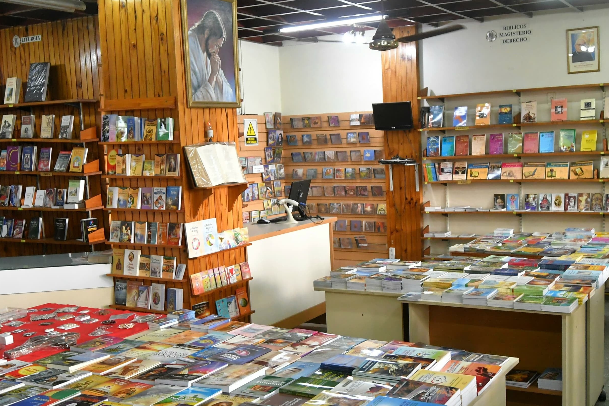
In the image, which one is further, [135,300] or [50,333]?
[135,300]

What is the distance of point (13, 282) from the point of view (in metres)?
5.70

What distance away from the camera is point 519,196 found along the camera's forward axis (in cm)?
899

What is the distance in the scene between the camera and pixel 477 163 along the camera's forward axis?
30.5 ft

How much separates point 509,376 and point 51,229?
255 inches

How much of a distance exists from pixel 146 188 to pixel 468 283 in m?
3.00

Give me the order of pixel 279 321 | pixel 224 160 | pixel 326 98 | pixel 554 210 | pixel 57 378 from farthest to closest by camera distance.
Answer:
pixel 326 98 > pixel 554 210 > pixel 279 321 > pixel 224 160 > pixel 57 378

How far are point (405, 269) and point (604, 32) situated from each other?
5.24m

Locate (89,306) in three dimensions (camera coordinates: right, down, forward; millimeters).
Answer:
(-1914, 932, 6052)

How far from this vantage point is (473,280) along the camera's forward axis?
4525mm

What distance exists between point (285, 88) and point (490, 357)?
8.53 m

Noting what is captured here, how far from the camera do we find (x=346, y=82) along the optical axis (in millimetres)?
10450

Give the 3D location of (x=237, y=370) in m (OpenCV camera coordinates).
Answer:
(-0.30, 0.76, 2.99)

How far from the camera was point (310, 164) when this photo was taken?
10.9m

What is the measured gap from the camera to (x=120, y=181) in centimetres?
624

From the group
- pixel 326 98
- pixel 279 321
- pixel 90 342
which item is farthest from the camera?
pixel 326 98

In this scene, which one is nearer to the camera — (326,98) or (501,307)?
(501,307)

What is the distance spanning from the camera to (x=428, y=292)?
429 centimetres

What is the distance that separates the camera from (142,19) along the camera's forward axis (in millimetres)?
5729

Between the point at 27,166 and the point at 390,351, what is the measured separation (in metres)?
6.77

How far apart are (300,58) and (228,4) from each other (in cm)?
481

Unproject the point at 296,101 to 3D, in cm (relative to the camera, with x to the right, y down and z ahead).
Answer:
(-12, -167, 1100)

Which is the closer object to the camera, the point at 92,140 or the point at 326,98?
the point at 92,140
